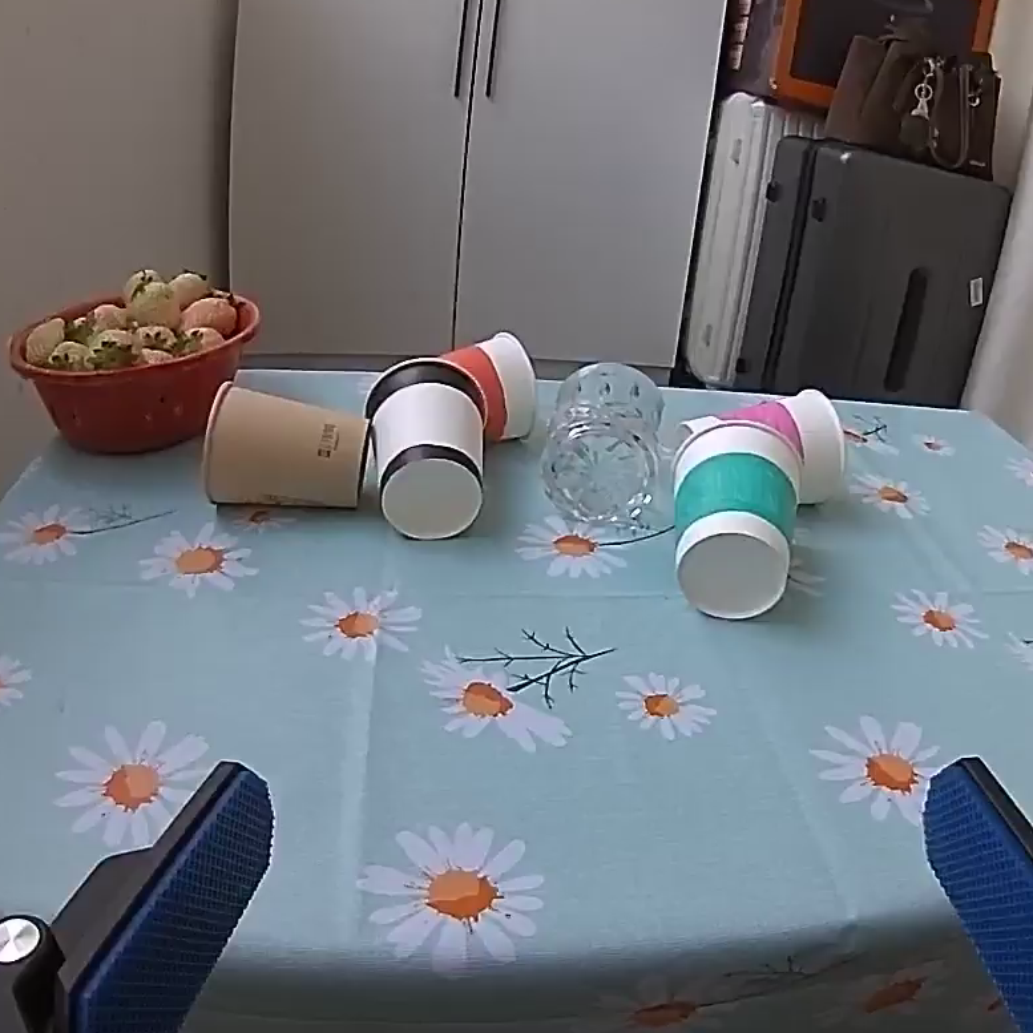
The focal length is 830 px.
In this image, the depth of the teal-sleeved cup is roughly 408 mm.
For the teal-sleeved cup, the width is 59 mm.
